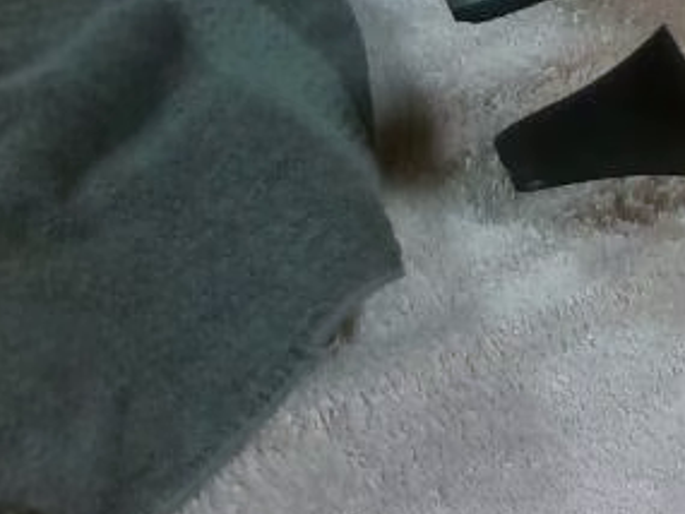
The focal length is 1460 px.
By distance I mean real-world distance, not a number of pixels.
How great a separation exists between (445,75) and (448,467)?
155 millimetres

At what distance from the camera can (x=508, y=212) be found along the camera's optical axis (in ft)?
1.57

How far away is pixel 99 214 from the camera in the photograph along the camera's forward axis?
43.9cm

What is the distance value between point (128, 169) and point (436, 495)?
0.14 m

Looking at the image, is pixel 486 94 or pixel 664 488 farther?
pixel 486 94

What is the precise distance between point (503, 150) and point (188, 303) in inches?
4.40

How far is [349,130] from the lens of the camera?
47.8 centimetres

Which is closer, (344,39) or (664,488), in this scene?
(664,488)

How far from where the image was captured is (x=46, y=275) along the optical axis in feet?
1.39

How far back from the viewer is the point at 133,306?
0.42 meters

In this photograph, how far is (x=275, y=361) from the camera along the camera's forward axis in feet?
1.38

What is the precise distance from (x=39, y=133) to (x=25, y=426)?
101 millimetres

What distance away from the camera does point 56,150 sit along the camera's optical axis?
450mm

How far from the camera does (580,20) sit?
544mm

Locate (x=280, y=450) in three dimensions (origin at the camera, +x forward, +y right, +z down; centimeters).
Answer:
(40.8, -1.7, 5.4)

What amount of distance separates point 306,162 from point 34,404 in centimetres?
11.9

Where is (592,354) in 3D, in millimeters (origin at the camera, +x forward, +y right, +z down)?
(452, 78, 30)

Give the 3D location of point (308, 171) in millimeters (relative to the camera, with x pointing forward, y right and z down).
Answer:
(462, -11, -27)

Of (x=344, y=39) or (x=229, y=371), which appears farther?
(x=344, y=39)

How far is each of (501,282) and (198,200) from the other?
0.10 m

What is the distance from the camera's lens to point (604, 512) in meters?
0.42
